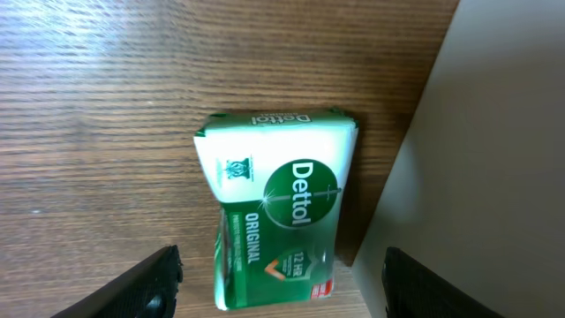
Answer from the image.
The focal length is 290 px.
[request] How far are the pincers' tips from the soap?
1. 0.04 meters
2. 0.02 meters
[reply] 2
